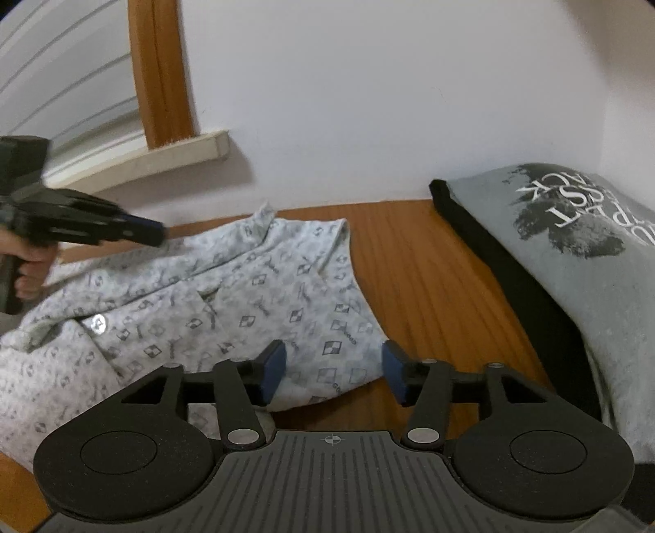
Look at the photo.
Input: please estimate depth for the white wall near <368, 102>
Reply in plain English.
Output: Somewhere near 298 mm.
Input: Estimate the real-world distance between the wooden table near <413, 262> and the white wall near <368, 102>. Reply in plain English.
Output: Best guess: 188 mm.
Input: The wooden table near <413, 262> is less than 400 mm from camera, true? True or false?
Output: True.
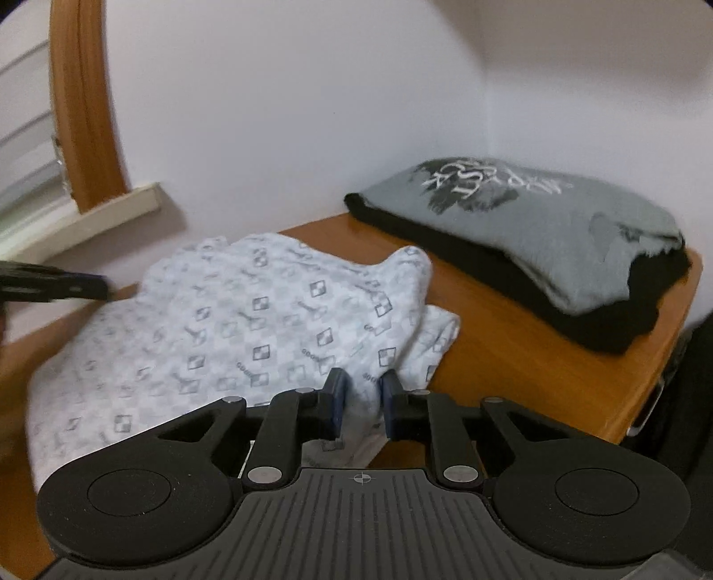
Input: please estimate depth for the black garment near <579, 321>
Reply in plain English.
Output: Somewhere near 184 mm.
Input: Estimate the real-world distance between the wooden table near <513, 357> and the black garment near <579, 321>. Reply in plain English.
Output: Best guess: 52 mm.
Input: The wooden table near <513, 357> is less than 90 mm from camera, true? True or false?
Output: False.
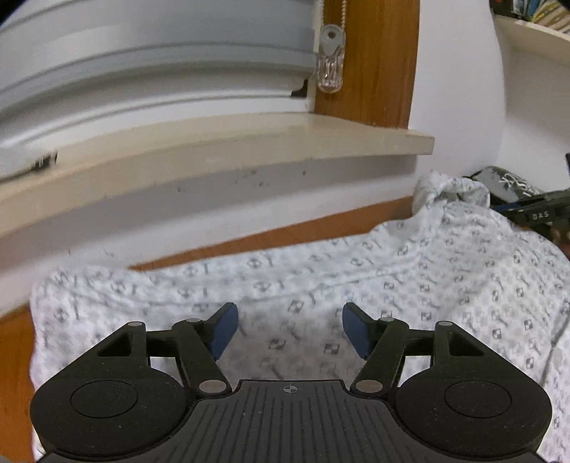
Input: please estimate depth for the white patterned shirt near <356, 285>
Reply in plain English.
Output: Somewhere near 205 mm.
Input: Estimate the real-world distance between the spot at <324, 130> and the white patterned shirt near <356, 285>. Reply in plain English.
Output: Best guess: 139 mm.
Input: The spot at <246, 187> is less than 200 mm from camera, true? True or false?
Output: False.
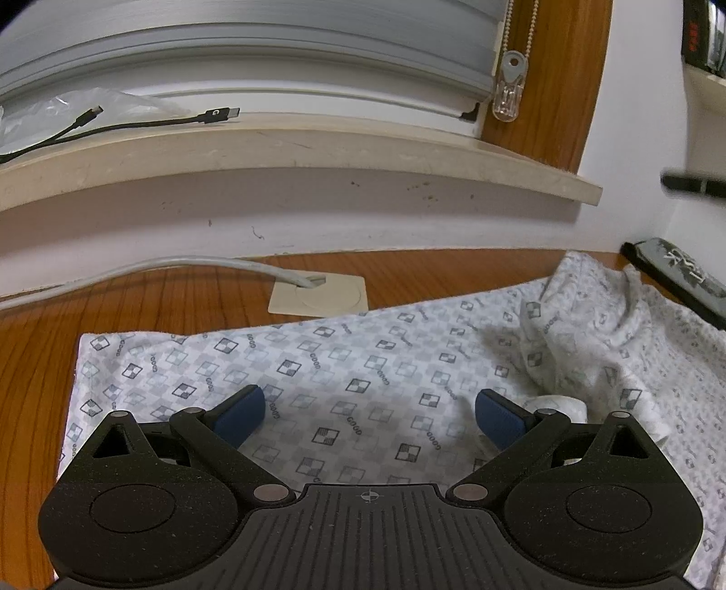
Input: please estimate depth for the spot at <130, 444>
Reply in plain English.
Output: Somewhere near 68 mm.
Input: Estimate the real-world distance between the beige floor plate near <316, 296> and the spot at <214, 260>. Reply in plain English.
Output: Best guess: 77 mm.
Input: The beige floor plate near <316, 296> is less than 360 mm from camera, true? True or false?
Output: True.
